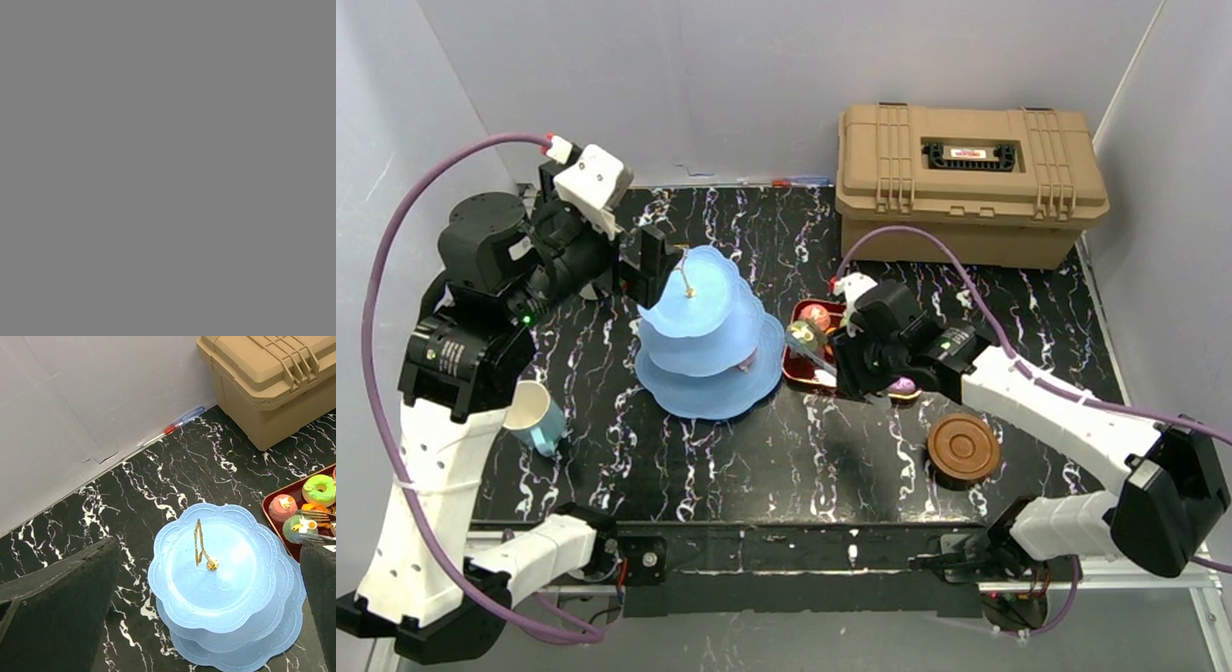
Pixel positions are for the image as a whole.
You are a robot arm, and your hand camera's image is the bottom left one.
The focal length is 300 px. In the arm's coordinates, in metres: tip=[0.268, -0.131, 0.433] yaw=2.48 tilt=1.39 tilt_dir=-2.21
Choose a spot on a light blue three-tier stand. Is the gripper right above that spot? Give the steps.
Light blue three-tier stand: pixel (219, 567)
Spot straight below the gripper: (234, 616)
Gap right in the picture ≈ -0.017 m
Gap up in the picture ≈ 0.058 m
Picture right, in the arm's axes = (cos(yaw), sin(yaw)) = (cos(2.48), sin(2.48)) = (-0.789, 0.614)
Picture up, in the arm's axes = (-sin(yaw), cos(yaw)) = (-0.614, -0.789)
Move = gap right × picture right + gap up × picture up = -0.017 × (-0.789, 0.614) + 0.058 × (-0.614, -0.789) = (-0.022, -0.056) m
Target = tip + move = (0.268, -0.131) + (-0.022, -0.056) = (0.246, -0.187) m
Length of the move = √((-0.022)² + (-0.056)²) = 0.060 m
Lined up (within 0.02 m)? 0.060 ≥ 0.02, so no
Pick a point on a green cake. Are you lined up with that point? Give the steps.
Green cake: pixel (299, 527)
Spot straight below the gripper: (234, 616)
Gap right in the picture ≈ 0.108 m
Gap up in the picture ≈ 0.167 m
Picture right, in the arm's axes = (cos(yaw), sin(yaw)) = (cos(2.48), sin(2.48)) = (-0.789, 0.614)
Picture up, in the arm's axes = (-sin(yaw), cos(yaw)) = (-0.614, -0.789)
Move = gap right × picture right + gap up × picture up = 0.108 × (-0.789, 0.614) + 0.167 × (-0.614, -0.789) = (-0.188, -0.065) m
Target = tip + move = (0.268, -0.131) + (-0.188, -0.065) = (0.080, -0.196) m
Length of the move = √((-0.188)² + (-0.065)²) = 0.199 m
Lined up (within 0.02 m)? 0.199 ≥ 0.02, so no
